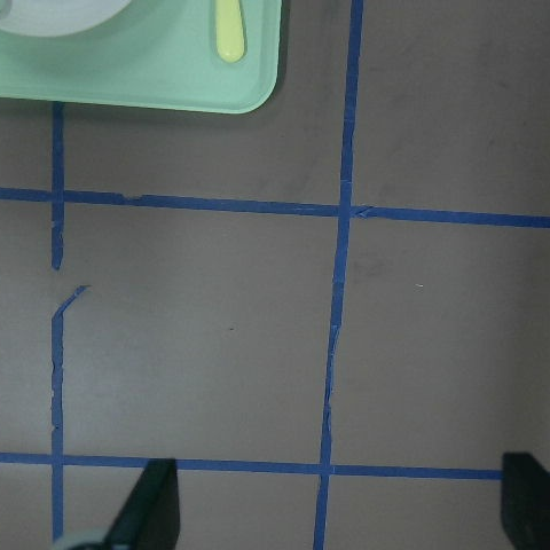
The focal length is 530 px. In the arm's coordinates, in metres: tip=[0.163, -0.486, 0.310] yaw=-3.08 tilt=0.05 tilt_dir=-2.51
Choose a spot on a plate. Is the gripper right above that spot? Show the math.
Plate: pixel (28, 17)
Spot straight below the gripper: (297, 316)
Gap right in the picture ≈ -0.211 m
Gap up in the picture ≈ 0.252 m
Picture right, in the arm's axes = (cos(yaw), sin(yaw)) = (cos(-3.08), sin(-3.08)) = (-0.998, -0.062)
Picture up, in the arm's axes = (-sin(yaw), cos(yaw)) = (0.062, -0.998)
Move = gap right × picture right + gap up × picture up = -0.211 × (-0.998, -0.062) + 0.252 × (0.062, -0.998) = (0.226, -0.238) m
Target = tip + move = (0.163, -0.486) + (0.226, -0.238) = (0.389, -0.724) m
Distance to move = √(0.226² + (-0.238)²) = 0.328 m
Lined up (within 0.02 m)? 0.328 ≥ 0.02, so no
